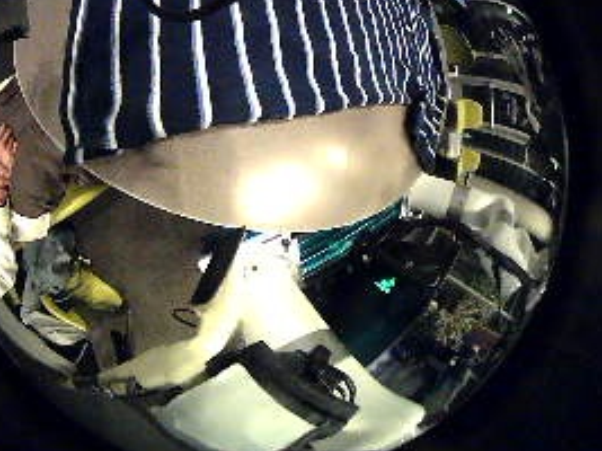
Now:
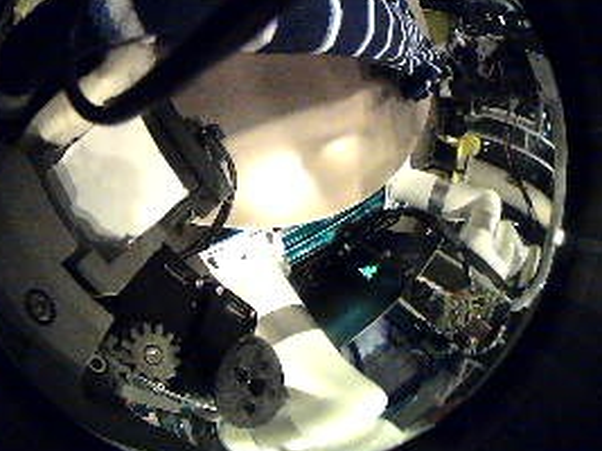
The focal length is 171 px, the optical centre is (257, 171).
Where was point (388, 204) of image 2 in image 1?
[404, 213]
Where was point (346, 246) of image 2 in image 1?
[364, 257]
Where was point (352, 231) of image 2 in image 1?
[370, 239]
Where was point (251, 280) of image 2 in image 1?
[265, 298]
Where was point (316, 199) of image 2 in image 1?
[352, 197]
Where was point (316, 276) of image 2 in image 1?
[333, 289]
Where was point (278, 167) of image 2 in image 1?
[317, 150]
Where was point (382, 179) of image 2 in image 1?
[409, 181]
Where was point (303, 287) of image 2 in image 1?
[314, 303]
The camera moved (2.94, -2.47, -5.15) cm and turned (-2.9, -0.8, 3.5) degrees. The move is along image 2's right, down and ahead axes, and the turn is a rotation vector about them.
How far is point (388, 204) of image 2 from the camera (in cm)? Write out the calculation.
In image 1: (404, 213)
Lens distortion: too large to triangulate
Depth by eye ≈ 40.7 cm
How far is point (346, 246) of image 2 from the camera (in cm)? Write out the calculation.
In image 1: (364, 257)
Lens distortion: too large to triangulate
Depth by eye ≈ 33.5 cm
